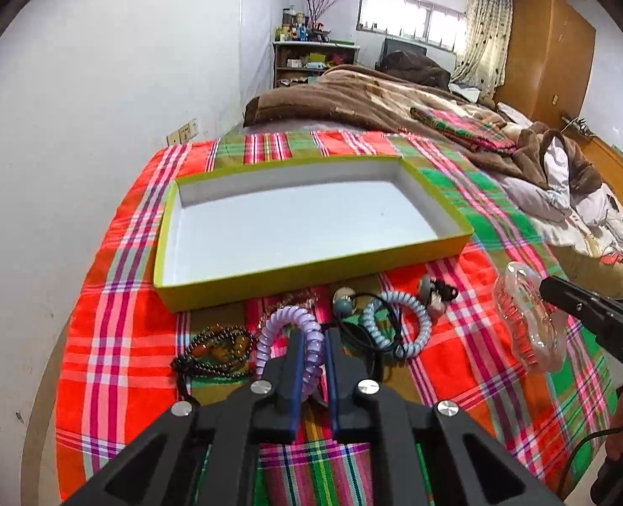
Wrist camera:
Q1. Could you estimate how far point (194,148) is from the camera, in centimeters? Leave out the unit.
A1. 36

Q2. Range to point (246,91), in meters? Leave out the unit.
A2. 1.55

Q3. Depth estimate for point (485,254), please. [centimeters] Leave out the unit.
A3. 24

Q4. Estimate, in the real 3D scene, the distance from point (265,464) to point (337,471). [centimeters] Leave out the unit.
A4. 4

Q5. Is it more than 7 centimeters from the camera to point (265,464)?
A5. Yes.

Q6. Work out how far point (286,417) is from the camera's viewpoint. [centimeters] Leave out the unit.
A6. 6

